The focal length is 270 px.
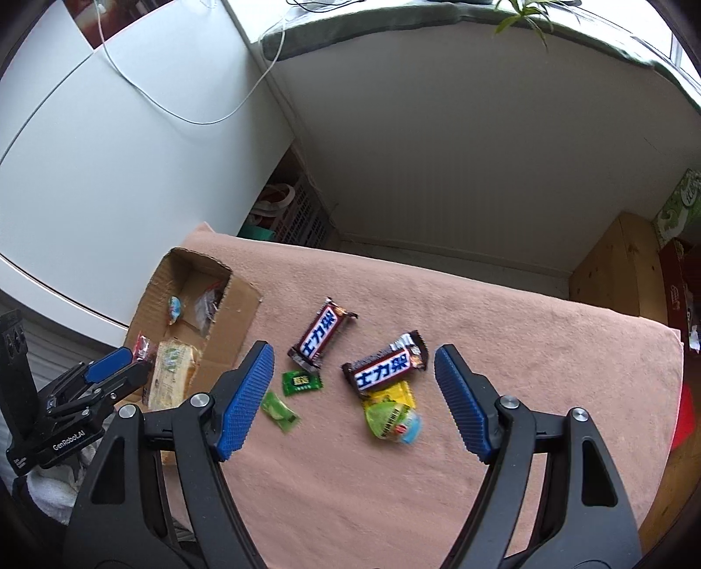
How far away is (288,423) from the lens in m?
0.25

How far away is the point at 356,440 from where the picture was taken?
0.23 metres

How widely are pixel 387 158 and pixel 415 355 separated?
58.5 cm

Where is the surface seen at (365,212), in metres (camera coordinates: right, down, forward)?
(0.047, -0.230, 0.941)

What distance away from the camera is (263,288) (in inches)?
12.83

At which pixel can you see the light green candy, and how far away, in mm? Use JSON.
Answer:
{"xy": [278, 409], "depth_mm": 252}

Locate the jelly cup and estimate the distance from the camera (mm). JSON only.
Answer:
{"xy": [392, 418], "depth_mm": 210}

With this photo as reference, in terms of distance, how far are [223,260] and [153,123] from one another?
0.29 metres

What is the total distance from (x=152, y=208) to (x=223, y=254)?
0.17 meters

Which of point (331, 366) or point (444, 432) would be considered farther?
point (331, 366)

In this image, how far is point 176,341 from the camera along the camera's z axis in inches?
11.34

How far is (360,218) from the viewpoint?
0.99 metres

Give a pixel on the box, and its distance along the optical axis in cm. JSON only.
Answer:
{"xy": [237, 315], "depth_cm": 28.1}

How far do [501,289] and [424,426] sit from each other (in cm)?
15.7

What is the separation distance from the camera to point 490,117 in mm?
441

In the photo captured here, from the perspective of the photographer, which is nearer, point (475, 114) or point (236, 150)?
point (475, 114)

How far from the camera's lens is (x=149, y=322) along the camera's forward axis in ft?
1.04

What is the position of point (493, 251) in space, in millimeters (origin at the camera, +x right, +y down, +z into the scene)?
(518, -93, 895)

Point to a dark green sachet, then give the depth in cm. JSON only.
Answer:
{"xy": [302, 383], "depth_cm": 25.8}

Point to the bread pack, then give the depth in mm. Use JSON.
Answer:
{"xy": [171, 372], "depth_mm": 260}

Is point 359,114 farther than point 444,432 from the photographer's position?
Yes

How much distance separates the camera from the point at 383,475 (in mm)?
203
